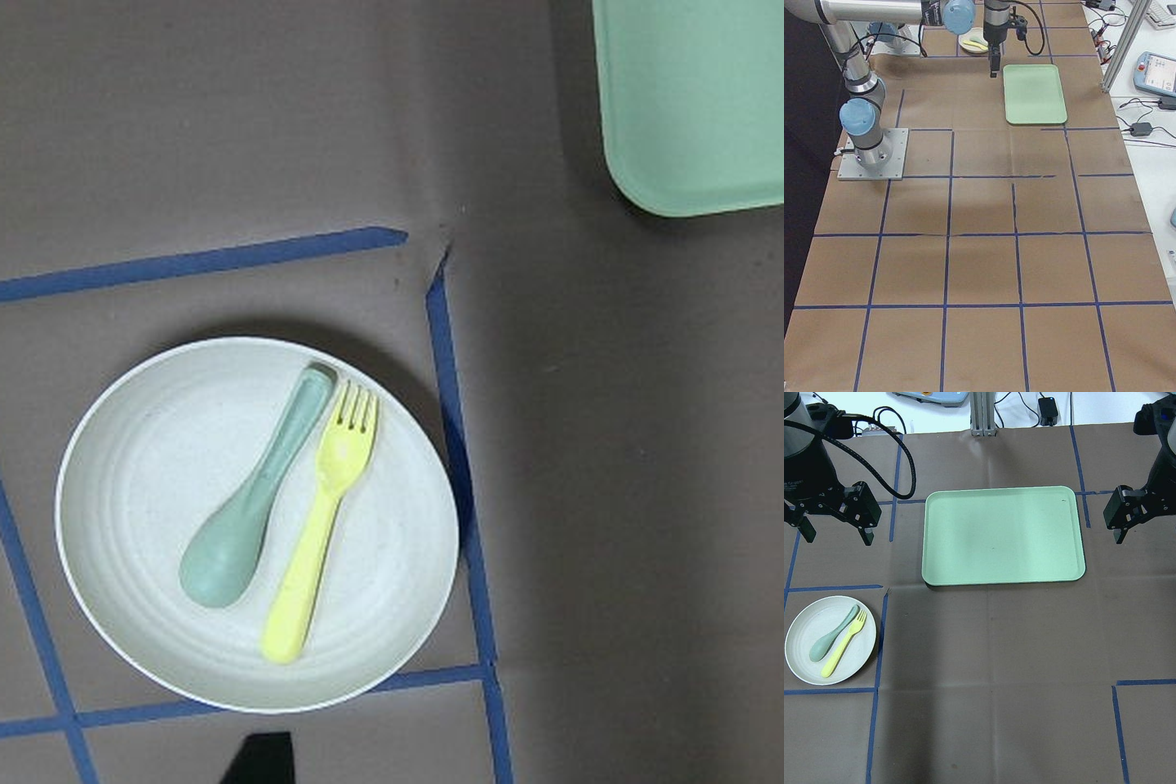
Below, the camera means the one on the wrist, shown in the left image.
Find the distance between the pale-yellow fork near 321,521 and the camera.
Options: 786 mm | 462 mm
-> 462 mm
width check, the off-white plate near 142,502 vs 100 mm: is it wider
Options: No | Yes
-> Yes
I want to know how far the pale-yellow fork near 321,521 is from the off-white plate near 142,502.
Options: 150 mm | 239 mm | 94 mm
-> 94 mm
